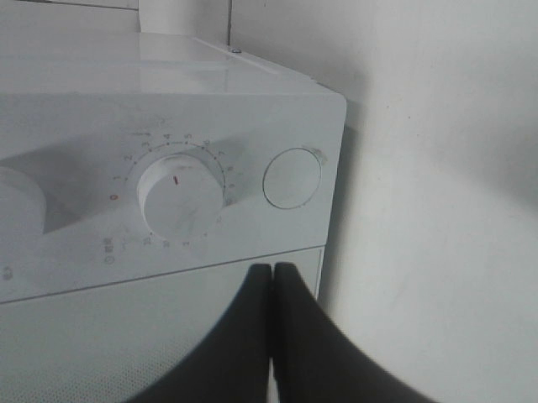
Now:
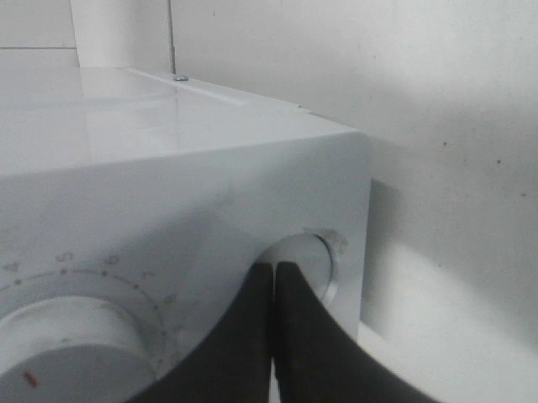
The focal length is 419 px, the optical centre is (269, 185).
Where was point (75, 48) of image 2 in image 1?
[137, 9]
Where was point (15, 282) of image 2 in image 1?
[167, 143]
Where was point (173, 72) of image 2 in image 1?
[228, 44]
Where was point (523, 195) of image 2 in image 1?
[417, 135]
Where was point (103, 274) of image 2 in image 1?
[202, 148]
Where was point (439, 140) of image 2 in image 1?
[385, 105]
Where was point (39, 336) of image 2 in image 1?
[179, 164]
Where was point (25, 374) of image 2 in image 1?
[174, 177]
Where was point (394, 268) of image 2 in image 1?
[357, 182]
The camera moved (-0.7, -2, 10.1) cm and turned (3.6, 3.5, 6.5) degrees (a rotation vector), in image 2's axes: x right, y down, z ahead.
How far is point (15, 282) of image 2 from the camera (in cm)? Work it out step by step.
In image 1: (167, 143)
Lens distortion: small
Without the rotation = (167, 143) rotated by (-3.6, -3.5, -6.5) degrees = (137, 182)
Shift in x = 137 - 15 = 122 px
Pixels from centre = 137 - 269 = -132 px
Depth = (focal length · move right - pixels from centre · move ahead) / shift = (419 · (-0.7) - (-132) · 10.1) / 122 = (-293.3 - (-1333.2)) / 122 = 1039.9 / 122 = 8.5 cm
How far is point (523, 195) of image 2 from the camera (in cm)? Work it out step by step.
In image 1: (417, 135)
Lens distortion: small
Without the rotation = (417, 135) rotated by (-3.6, -3.5, -6.5) degrees = (383, 148)
Shift in x = 383 - 523 = -140 px
Pixels from centre = 383 - 269 = 114 px
Depth = (focal length · move right - pixels from centre · move ahead) / shift = (419 · (-0.7) - 114 · 10.1) / (-140) = (-293.3 - 1151.4) / (-140) = -1444.7 / (-140) = 10.3 cm
